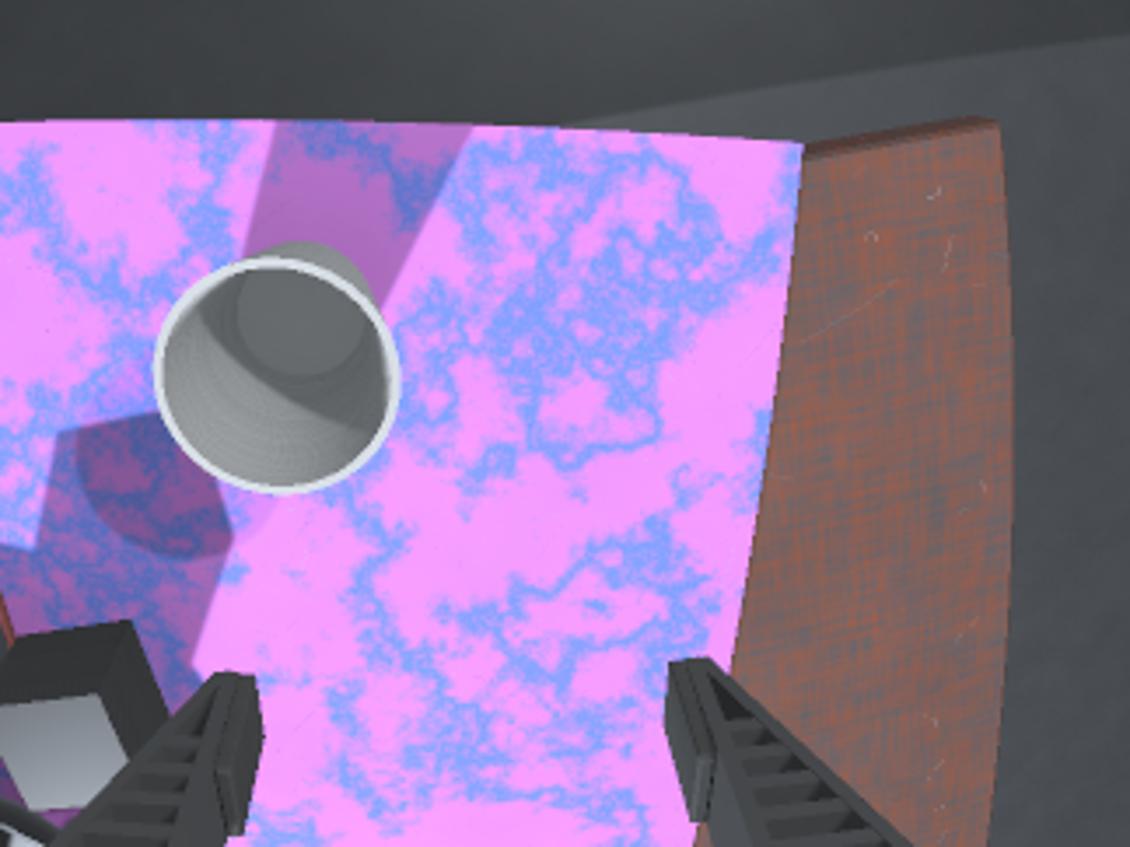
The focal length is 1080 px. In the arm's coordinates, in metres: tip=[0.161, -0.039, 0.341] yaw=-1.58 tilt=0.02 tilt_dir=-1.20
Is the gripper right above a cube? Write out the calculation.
Cube: pixel (71, 712)
Going straight down, the gripper lands at: (436, 257)
Error right in the picture ≈ -0.150 m
Error up in the picture ≈ -0.160 m
Picture right, in the arm's axes = (cos(yaw), sin(yaw)) = (cos(-1.58), sin(-1.58)) = (-0.009, -1.000)
Picture up, in the arm's axes = (-sin(yaw), cos(yaw)) = (1.000, -0.009)
Move = error right × picture right + error up × picture up = -0.150 × (-0.009, -1.000) + (-0.160) × (1.000, -0.009) = (-0.159, 0.151) m
Goal = tip + move = (0.161, -0.039) + (-0.159, 0.151) = (0.002, 0.112) m
Distance to move = √((-0.159)² + 0.151²) = 0.219 m
Lined up (within 0.02 m)? 0.219 ≥ 0.02, so no
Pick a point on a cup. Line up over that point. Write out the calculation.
Cup: pixel (278, 369)
Going straight down, the gripper lands at: (436, 257)
Error right in the picture ≈ -0.062 m
Error up in the picture ≈ -0.040 m
Picture right, in the arm's axes = (cos(yaw), sin(yaw)) = (cos(-1.58), sin(-1.58)) = (-0.009, -1.000)
Picture up, in the arm's axes = (-sin(yaw), cos(yaw)) = (1.000, -0.009)
Move = error right × picture right + error up × picture up = -0.062 × (-0.009, -1.000) + (-0.040) × (1.000, -0.009) = (-0.039, 0.062) m
Goal = tip + move = (0.161, -0.039) + (-0.039, 0.062) = (0.122, 0.023) m
Distance to move = √((-0.039)² + 0.062²) = 0.073 m
Lined up before the move (within 0.02 m)? 0.073 ≥ 0.02, so no
